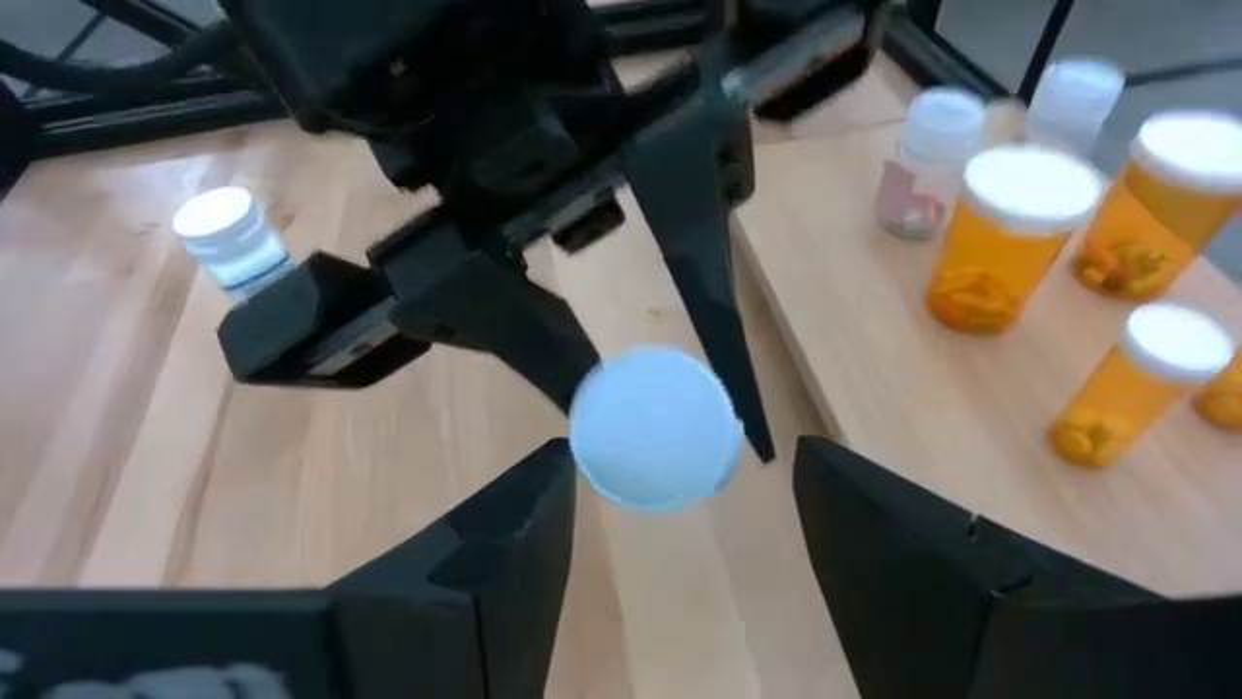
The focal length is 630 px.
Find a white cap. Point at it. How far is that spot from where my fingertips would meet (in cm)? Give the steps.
Where the fingertips would meet: at (684, 458), depth: about 10.9 cm
White cap: at (653, 420), depth: about 9.9 cm
Forward = object depth - fingertip depth = 9.9 - 10.9 = -1.0 cm
Right of the fingertips: about -0.6 cm
Down from the fingertips: about -0.8 cm
Distance = sqrt(forward^2 + right^2 + down^2) = sqrt((-1.0)^2 + (-0.6)^2 + (-0.8)^2) = 1.4 cm
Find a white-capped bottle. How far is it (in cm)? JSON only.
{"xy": [942, 134], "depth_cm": 27.1}
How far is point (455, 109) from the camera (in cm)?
13.9
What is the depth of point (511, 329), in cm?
15.0
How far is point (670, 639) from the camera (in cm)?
24.4
